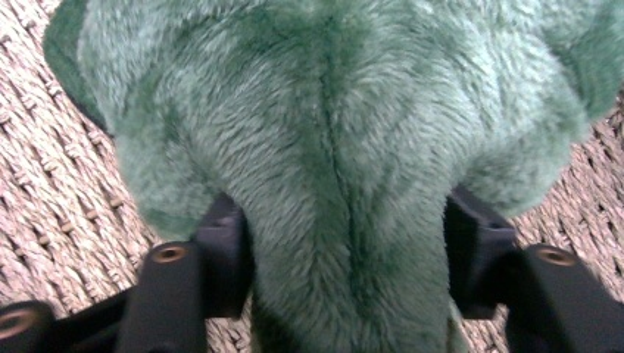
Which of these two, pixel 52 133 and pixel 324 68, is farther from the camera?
pixel 52 133

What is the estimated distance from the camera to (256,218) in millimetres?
78

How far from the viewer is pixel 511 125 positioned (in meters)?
0.086

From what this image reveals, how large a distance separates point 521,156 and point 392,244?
0.048 meters

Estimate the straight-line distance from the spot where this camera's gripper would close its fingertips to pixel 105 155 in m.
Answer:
0.096

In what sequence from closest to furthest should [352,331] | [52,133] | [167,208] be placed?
[352,331]
[167,208]
[52,133]

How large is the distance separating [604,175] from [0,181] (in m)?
0.247

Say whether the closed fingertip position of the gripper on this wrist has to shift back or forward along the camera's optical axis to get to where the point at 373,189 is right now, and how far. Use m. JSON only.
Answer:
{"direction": "back", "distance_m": 0.038}

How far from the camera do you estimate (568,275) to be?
2.44 inches

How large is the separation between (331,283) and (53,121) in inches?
5.13

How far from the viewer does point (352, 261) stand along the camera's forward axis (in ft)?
0.245

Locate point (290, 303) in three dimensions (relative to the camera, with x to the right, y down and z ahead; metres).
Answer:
(-0.005, 0.030, 0.074)

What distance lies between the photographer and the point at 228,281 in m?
0.074

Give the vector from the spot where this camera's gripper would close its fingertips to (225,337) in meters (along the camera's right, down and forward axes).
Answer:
(-0.044, 0.056, 0.013)

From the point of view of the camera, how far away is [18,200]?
12.9 cm

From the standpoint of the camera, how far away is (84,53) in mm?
86

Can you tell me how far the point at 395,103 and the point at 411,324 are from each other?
52mm

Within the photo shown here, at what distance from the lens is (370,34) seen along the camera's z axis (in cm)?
7.9

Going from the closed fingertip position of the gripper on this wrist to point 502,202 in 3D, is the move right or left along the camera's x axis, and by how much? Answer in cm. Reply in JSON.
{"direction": "right", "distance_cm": 4.7}

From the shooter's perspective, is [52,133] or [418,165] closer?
[418,165]

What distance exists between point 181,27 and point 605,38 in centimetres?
11.6

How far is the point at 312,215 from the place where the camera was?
75 millimetres

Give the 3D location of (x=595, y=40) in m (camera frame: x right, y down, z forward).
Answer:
(0.080, -0.038, 0.089)

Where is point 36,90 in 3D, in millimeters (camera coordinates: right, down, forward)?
(-111, -35, 127)

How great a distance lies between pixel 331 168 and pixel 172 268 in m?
0.040

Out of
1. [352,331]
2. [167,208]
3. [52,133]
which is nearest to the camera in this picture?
[352,331]
